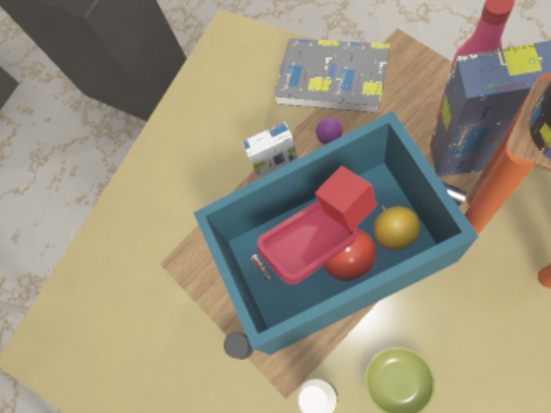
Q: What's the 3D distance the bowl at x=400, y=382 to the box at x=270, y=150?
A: Approximately 37.4 cm.
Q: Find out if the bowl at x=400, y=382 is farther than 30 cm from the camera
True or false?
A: True.
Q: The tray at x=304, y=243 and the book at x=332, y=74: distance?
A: Approximately 32.5 cm.
